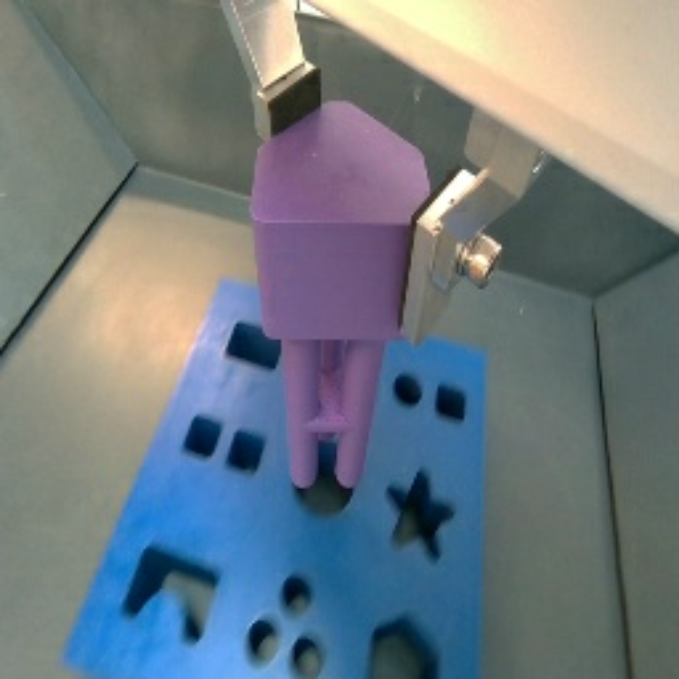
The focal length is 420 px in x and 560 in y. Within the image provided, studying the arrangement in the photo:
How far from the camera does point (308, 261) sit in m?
0.121

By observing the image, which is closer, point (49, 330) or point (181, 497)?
point (181, 497)

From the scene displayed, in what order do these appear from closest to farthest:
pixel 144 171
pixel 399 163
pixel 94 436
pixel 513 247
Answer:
1. pixel 399 163
2. pixel 94 436
3. pixel 513 247
4. pixel 144 171

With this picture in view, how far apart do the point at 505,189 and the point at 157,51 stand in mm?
442

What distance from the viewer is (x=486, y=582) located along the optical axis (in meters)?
0.298

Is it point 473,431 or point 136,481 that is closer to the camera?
point 136,481

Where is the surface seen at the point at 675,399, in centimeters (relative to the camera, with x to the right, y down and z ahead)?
(25.7, 3.4, 30.7)

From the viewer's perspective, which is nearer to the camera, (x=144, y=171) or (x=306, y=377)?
(x=306, y=377)

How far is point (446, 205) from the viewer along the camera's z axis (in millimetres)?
105

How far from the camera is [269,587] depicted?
0.245m

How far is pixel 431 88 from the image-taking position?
1.251ft

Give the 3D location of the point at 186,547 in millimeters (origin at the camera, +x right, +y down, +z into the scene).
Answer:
(-89, 96, 254)

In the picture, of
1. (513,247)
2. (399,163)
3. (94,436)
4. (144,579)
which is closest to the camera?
(399,163)

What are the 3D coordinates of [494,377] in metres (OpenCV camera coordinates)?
(0.149, 0.027, 0.379)

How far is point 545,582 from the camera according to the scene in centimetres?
30.0

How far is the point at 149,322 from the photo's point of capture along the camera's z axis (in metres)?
0.395

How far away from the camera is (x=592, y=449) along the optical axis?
35.0 cm

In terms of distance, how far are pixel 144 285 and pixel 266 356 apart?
15.7 cm

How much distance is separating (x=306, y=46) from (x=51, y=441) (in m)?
0.346

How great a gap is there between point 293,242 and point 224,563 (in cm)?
19.0

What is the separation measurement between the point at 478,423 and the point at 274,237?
0.232 m

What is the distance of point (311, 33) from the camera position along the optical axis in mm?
386

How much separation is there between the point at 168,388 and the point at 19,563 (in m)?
0.137
